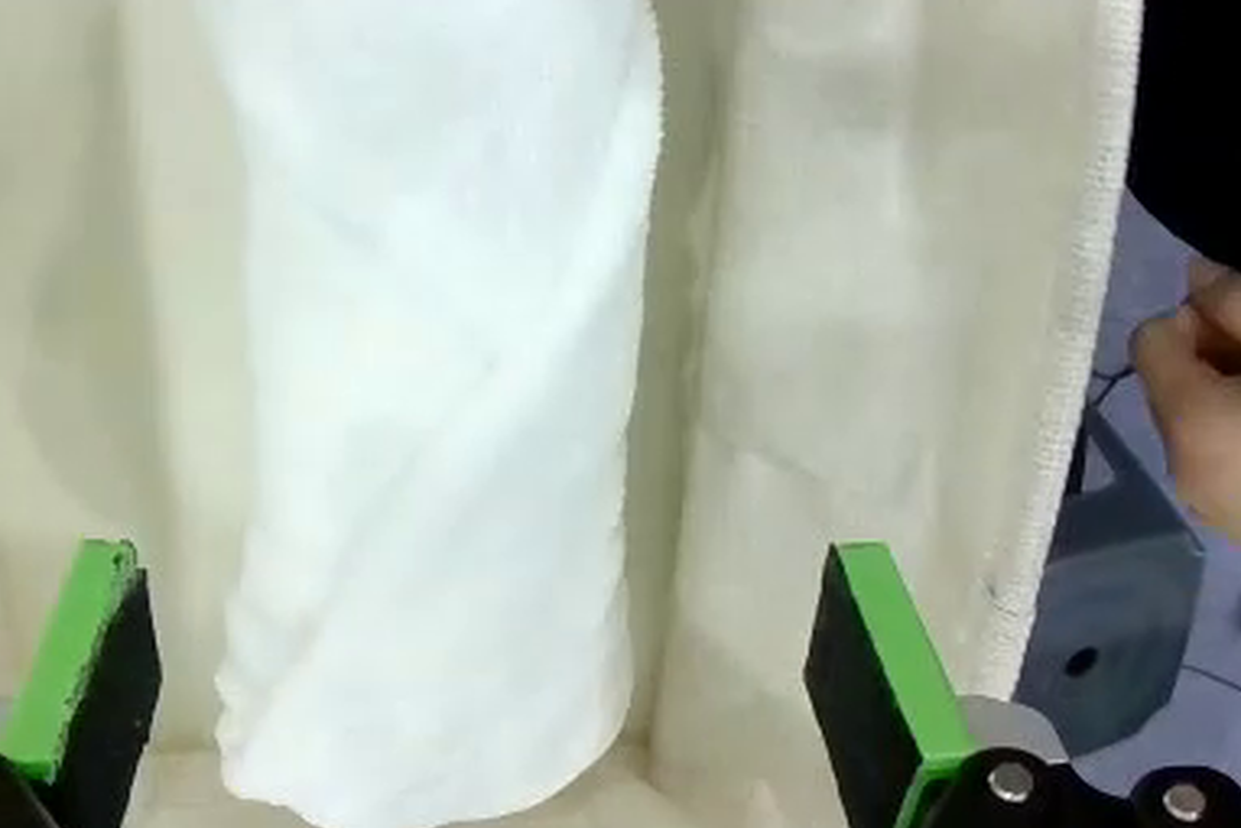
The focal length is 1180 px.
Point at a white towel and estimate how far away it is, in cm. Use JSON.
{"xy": [427, 267], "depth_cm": 18.6}
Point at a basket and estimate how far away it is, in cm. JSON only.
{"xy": [1089, 141], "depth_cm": 16.4}
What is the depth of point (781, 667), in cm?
26.9
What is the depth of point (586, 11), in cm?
18.1
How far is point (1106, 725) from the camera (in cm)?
102.7
